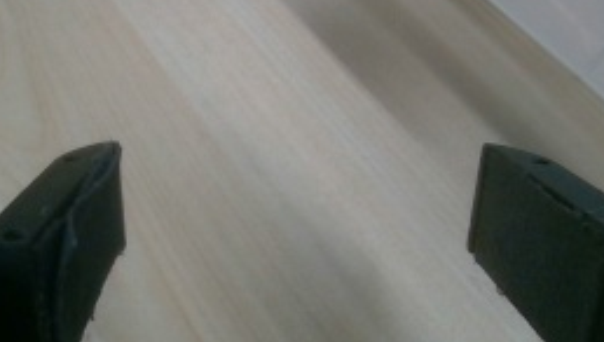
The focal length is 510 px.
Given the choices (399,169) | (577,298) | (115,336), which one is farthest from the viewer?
(399,169)

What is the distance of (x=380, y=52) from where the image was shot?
0.561ft

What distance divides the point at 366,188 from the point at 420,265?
2.6cm

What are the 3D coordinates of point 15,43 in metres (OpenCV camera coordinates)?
(-0.097, -0.043, 0.161)

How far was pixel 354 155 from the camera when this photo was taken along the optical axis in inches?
6.21

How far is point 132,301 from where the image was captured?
13.8 centimetres

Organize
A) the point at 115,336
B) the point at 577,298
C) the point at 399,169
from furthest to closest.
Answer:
the point at 399,169, the point at 115,336, the point at 577,298

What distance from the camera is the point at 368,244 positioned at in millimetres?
149

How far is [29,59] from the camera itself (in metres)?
0.159

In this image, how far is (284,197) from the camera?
0.497ft

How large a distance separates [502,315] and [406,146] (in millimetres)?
53

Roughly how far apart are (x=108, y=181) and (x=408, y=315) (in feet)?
0.304

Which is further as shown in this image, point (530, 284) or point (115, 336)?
point (115, 336)

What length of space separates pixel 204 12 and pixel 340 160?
70 mm

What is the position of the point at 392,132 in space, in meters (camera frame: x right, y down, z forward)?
(0.028, -0.012, 0.162)

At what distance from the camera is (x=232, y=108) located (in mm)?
160

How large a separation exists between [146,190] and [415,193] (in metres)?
0.080

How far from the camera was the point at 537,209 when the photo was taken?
0.281 ft

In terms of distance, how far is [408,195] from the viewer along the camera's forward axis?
0.155 metres

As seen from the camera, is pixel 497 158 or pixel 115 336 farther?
pixel 115 336

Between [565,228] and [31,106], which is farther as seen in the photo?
[31,106]

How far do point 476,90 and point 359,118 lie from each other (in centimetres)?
4.0

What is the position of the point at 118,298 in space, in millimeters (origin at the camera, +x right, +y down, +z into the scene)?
(-51, 35, 138)
